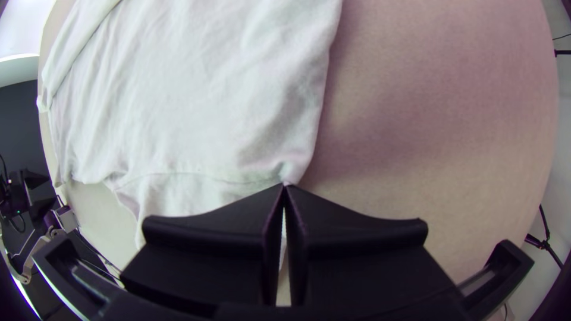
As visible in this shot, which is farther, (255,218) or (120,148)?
(120,148)

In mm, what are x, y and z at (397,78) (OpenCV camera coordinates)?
(60, -30, 94)

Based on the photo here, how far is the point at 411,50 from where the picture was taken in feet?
0.290

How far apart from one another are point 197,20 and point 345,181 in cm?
13.8

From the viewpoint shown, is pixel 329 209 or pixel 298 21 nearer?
pixel 329 209

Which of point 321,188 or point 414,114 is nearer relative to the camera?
point 414,114

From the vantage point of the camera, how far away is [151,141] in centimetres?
14.0

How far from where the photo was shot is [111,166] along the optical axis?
0.158m

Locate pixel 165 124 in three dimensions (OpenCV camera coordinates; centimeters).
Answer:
(-8.8, -0.8, 13.3)

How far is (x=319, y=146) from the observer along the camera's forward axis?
112 millimetres

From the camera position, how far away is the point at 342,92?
0.337ft

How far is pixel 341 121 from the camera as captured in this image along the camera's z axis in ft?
0.349

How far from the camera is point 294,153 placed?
108 millimetres

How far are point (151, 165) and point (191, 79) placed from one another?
84mm

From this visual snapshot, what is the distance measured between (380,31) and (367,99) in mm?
39

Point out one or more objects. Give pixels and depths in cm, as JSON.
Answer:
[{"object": "t-shirt", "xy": [197, 106], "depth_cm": 12.4}]

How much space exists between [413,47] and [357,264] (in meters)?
0.107

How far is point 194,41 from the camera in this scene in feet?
0.375
